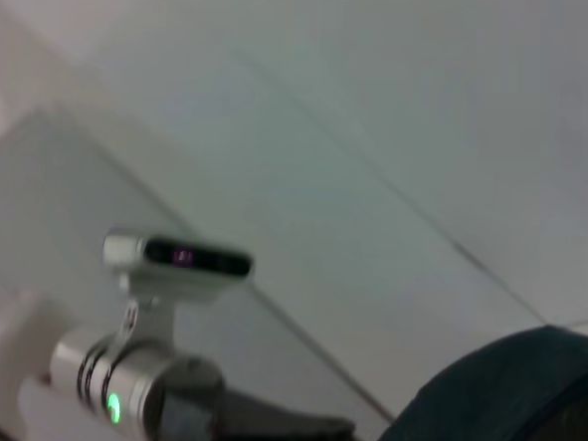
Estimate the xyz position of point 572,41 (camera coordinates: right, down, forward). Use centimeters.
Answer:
(18.8, -12.1, 41.1)

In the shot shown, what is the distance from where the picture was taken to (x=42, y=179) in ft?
4.391

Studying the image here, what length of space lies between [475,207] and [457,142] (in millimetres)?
84

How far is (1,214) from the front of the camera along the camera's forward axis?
52.22 inches

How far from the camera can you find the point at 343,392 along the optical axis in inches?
55.36

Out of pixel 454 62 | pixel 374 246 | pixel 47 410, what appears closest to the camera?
pixel 454 62

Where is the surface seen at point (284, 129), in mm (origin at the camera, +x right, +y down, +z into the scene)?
(-12, -113, 753)

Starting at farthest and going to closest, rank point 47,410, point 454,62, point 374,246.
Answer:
point 47,410 → point 374,246 → point 454,62

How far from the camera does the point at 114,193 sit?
1.325 meters

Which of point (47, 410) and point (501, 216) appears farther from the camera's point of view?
point (47, 410)

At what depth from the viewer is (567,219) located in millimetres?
533

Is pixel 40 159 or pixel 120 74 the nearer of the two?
pixel 120 74

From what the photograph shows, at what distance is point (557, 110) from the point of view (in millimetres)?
459

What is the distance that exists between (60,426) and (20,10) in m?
0.770

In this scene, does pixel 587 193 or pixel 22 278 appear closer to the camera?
pixel 587 193

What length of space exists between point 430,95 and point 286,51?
17.3cm

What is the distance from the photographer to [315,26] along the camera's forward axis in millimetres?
570

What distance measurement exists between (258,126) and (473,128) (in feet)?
1.088

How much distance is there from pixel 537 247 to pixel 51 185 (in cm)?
108.0

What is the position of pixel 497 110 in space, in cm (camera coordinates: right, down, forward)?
(16.7, -9.0, 49.7)

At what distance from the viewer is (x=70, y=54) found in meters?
1.014

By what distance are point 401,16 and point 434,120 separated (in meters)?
0.107

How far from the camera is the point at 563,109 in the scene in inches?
17.88
